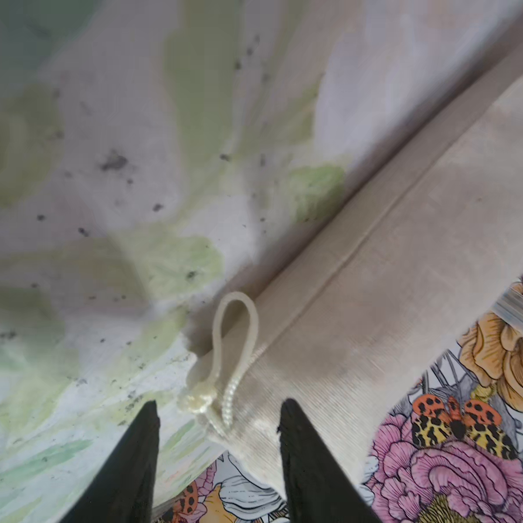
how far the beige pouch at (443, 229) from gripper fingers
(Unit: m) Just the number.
0.115

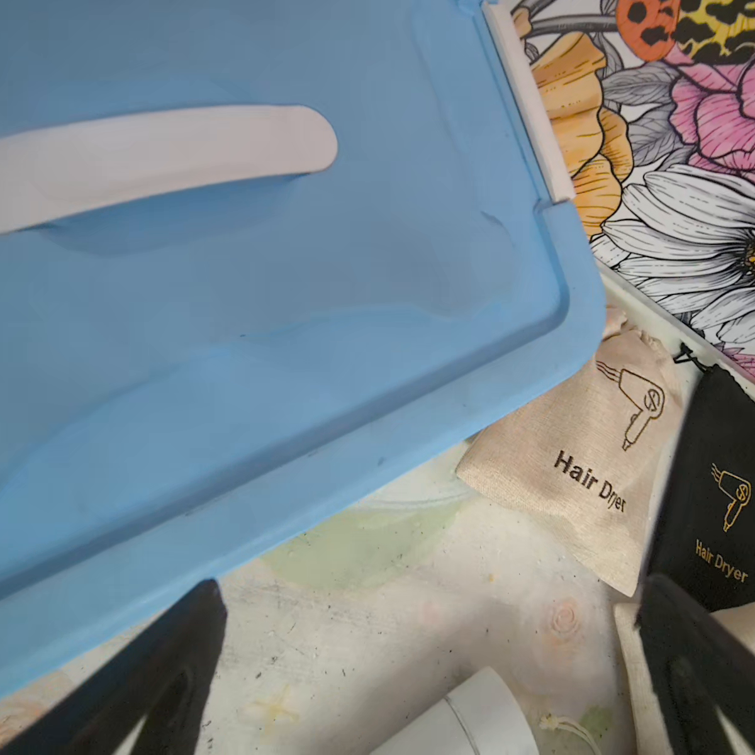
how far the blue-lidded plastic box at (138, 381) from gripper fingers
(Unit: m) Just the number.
0.106

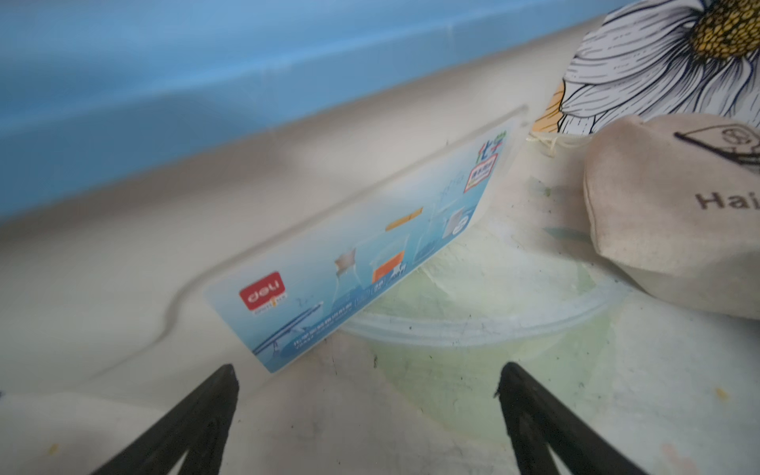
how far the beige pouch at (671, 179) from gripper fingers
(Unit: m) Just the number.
0.252

